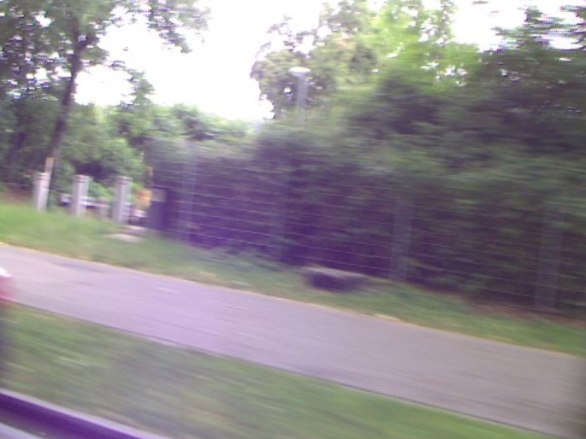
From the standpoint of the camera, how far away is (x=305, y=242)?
55.5 feet

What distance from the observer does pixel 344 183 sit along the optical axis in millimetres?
15984

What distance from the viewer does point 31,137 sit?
102 ft

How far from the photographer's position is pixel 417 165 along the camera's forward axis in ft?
53.6

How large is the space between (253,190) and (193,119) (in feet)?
78.7

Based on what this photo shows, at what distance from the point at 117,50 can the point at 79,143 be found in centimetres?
422

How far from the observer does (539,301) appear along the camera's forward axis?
601 inches

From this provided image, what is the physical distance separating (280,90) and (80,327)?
141ft

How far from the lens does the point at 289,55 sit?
1905 inches

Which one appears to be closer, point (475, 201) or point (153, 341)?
point (153, 341)

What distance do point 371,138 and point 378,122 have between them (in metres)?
0.59

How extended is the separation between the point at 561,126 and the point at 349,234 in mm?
4552

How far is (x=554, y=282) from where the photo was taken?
14.5m

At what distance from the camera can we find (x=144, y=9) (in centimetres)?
2791

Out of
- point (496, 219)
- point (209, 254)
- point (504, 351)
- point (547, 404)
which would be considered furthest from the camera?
point (209, 254)

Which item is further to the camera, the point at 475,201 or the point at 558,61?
the point at 558,61

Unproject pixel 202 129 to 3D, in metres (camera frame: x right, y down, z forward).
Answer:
(-4.41, -4.16, 40.28)

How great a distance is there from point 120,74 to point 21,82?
4110 millimetres

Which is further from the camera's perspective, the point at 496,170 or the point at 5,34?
the point at 5,34

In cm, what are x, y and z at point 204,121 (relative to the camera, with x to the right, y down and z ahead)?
(-438, -458, 4055)

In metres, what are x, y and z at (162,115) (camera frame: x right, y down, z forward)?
(-5.96, -4.55, 37.78)

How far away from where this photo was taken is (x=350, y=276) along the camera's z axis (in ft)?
46.4

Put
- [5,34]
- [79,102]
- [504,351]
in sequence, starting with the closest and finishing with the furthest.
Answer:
[504,351] < [5,34] < [79,102]
